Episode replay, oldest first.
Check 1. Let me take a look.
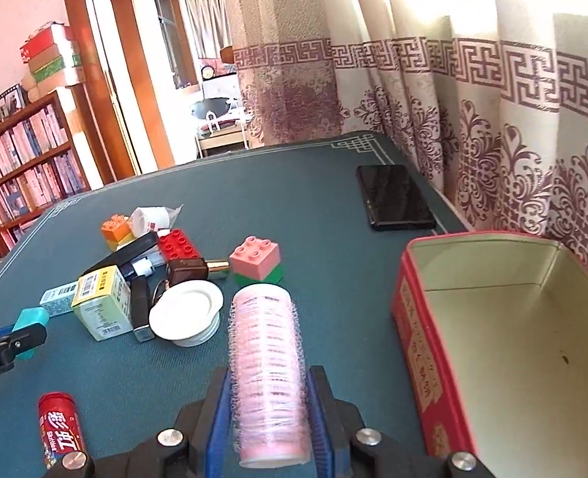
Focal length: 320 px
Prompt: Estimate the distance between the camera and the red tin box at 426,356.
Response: I'd say 16.8 cm.

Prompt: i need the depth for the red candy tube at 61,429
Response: The camera is 15.8 cm from the red candy tube at 61,429.

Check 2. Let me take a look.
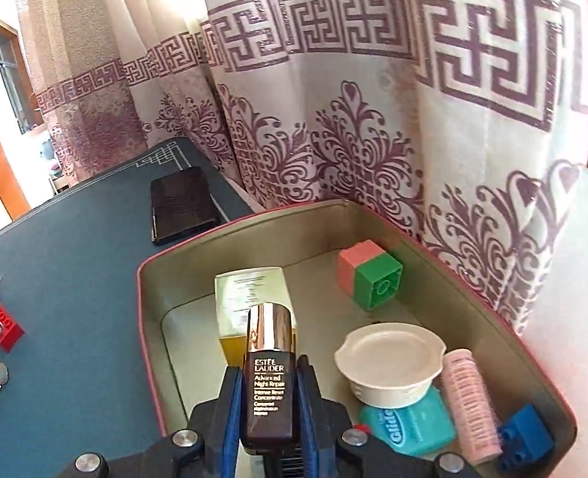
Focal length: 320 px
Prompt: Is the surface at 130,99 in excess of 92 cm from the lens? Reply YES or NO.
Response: NO

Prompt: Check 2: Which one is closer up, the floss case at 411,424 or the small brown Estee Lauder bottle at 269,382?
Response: Pretty sure it's the small brown Estee Lauder bottle.

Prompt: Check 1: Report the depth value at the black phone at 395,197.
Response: Around 39.7 cm.

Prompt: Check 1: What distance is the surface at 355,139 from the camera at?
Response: Looks like 60.9 cm.

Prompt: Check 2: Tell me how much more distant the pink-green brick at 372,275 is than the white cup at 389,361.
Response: Roughly 4.6 cm farther from the camera.

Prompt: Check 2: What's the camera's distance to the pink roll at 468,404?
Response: 14.5 cm, roughly.

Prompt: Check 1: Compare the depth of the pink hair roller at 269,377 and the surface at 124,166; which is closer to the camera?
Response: Going with the pink hair roller at 269,377.

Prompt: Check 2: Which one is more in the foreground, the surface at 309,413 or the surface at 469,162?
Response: The surface at 309,413 is nearer the lens.

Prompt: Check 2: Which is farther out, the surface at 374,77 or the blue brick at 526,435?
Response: I think the surface at 374,77.

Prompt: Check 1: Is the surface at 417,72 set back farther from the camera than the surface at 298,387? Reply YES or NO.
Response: YES

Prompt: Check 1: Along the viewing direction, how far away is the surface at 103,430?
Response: I'd say 18.3 cm.

